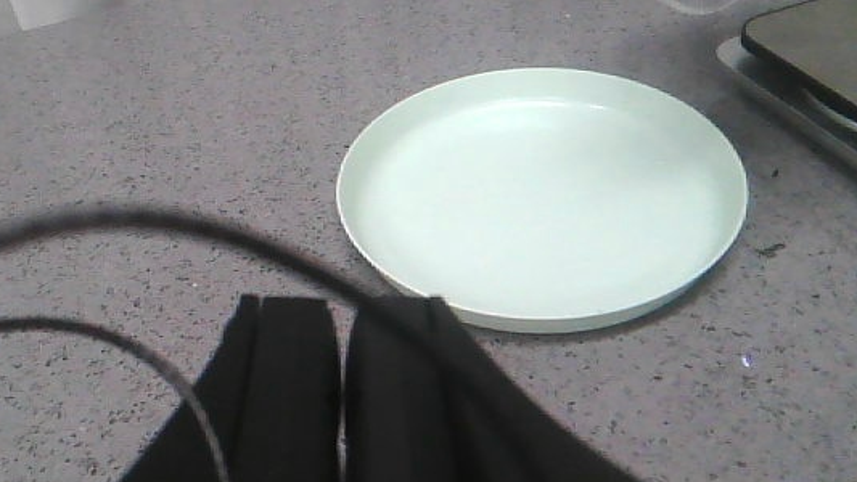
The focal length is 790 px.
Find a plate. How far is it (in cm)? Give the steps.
Position in the image: (558, 200)
Edge pixels: (338, 200), (746, 200)
Apparent size = 746 − 338 = 408 px
True size ≈ 17.7 cm
Depth = focal length × true size ÷ apparent size = 790 × 17.7 ÷ 408 = 34.3 cm
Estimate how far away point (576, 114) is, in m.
0.424
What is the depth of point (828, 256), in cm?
32.9
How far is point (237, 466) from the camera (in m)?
0.080
